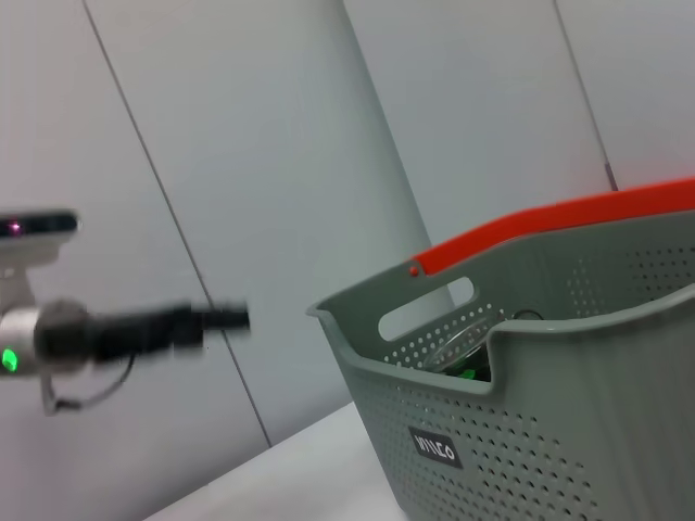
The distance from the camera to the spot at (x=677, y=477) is 278 mm.
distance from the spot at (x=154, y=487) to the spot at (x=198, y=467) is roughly 56 mm
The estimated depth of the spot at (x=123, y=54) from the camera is 822 mm.
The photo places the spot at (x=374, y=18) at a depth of 854 mm.
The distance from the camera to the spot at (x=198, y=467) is 845 mm.
